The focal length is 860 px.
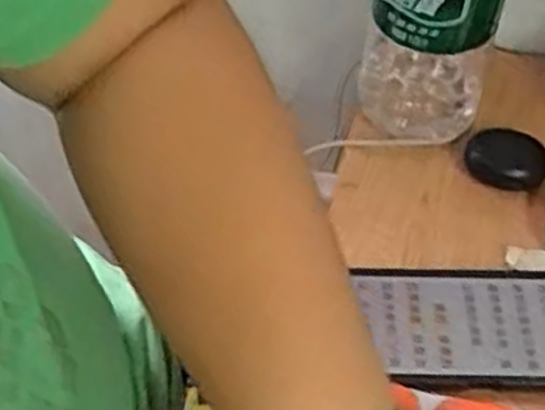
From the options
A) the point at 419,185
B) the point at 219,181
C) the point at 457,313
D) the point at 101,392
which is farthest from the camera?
the point at 419,185

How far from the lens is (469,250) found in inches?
23.30

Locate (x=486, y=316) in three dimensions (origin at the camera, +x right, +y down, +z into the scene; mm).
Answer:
(135, 70, 547)

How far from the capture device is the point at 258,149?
326mm

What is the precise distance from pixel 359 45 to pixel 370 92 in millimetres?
79

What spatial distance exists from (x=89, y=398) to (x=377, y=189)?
31.8 cm

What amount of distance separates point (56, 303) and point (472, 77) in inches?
15.92

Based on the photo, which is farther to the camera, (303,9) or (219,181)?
(303,9)

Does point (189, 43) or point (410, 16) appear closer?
point (189, 43)

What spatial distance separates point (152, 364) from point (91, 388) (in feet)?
0.41

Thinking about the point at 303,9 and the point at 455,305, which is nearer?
the point at 455,305

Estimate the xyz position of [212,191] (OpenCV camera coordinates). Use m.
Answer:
(-0.022, -0.005, 0.322)

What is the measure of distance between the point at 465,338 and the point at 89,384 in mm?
265

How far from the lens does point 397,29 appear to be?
572mm

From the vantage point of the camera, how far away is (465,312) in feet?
1.80

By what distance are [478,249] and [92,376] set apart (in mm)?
319

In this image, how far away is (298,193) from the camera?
32.5cm

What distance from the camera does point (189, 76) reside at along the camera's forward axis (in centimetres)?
33.0

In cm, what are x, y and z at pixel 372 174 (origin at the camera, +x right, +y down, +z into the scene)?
(7.3, -2.2, 62.7)

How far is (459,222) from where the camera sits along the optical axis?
23.83 inches

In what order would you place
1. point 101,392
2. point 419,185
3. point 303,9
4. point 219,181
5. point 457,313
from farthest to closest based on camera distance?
1. point 303,9
2. point 419,185
3. point 457,313
4. point 101,392
5. point 219,181

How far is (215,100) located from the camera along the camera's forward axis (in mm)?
329

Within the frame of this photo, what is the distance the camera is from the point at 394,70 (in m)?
0.67
